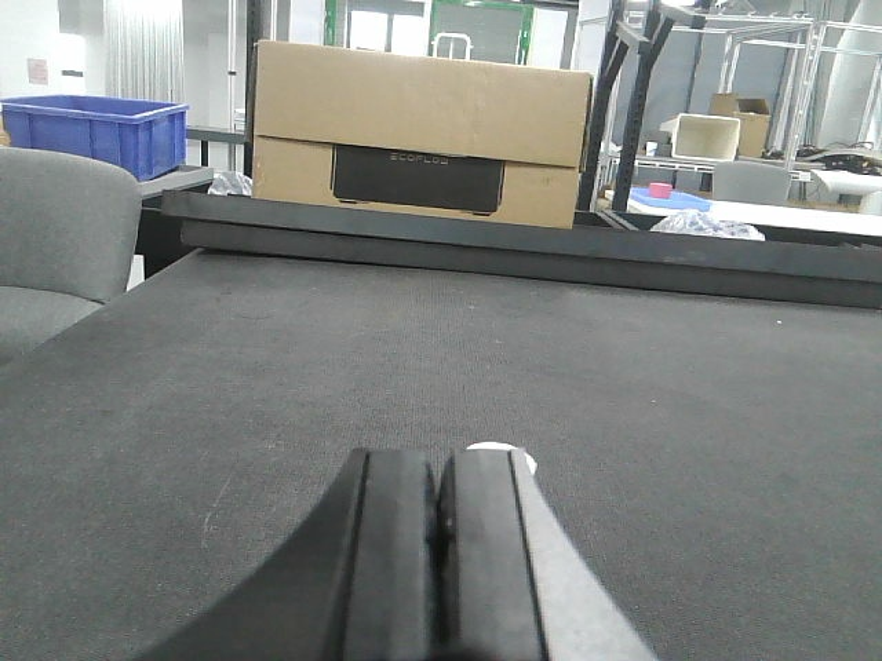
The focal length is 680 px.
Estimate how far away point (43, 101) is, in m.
1.699
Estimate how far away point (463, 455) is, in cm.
10.5
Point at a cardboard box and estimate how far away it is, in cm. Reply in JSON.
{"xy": [421, 130], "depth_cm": 93.5}
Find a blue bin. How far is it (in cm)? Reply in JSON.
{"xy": [97, 130], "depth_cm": 146.6}
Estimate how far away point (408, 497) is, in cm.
9.3
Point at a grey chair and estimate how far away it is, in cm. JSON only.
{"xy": [54, 233], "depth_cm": 116.8}
